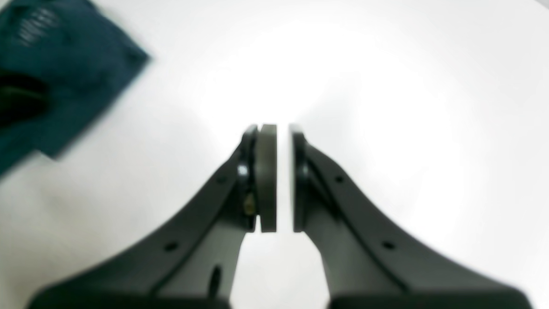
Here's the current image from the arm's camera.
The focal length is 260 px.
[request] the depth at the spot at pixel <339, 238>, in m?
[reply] From the viewpoint of this photo, the spot at pixel <339, 238> is 0.073 m away.
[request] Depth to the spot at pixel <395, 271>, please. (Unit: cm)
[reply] Measured from the camera, the spot at pixel <395, 271> is 5.0 cm away.
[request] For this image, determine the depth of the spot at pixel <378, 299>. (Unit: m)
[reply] The depth of the spot at pixel <378, 299> is 0.039 m.
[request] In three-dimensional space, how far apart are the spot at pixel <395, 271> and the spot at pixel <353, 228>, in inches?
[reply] The distance separating the spot at pixel <395, 271> and the spot at pixel <353, 228> is roughly 0.6 in.
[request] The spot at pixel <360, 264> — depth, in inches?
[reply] The spot at pixel <360, 264> sits 2.4 in from the camera.
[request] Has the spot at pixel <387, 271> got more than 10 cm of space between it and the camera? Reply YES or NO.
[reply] NO
